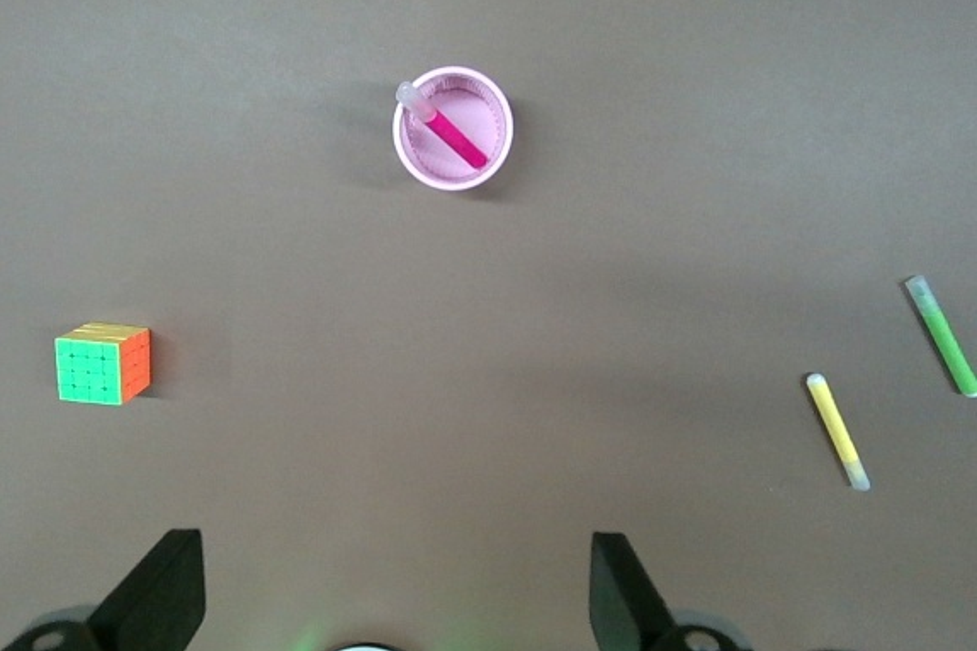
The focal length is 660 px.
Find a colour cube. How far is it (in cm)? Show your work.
Location: (102, 359)
Opposite edges: (102, 323), (102, 403)
Size in the image = 403 − 323 = 80 px
True size ≈ 7.6 cm
Distance = focal length × true size / size in the image = 660 × 7.6 / 80 = 62.7 cm
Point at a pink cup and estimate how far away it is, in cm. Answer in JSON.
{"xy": [469, 99], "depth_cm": 55.1}
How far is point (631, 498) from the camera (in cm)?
65.5
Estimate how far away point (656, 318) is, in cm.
61.0
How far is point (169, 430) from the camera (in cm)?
66.0
